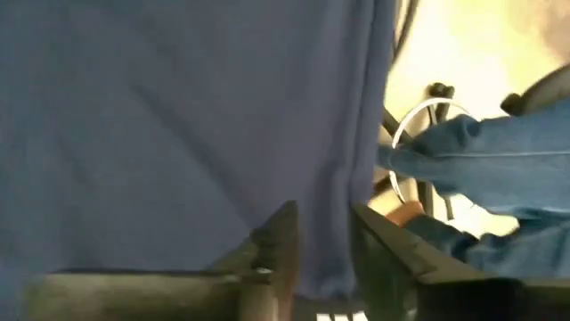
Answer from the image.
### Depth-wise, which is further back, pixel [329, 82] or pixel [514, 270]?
pixel [514, 270]

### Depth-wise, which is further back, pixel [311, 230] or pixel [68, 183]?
pixel [311, 230]

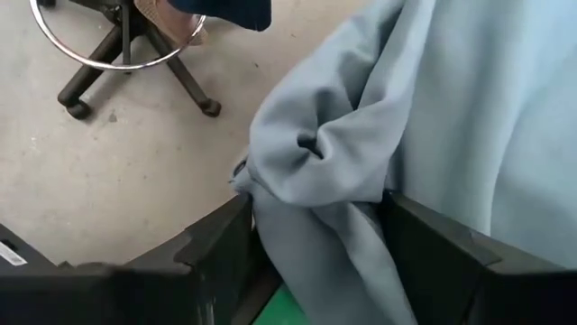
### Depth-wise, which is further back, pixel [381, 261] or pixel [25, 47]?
pixel [25, 47]

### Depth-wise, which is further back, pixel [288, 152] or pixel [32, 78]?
pixel [32, 78]

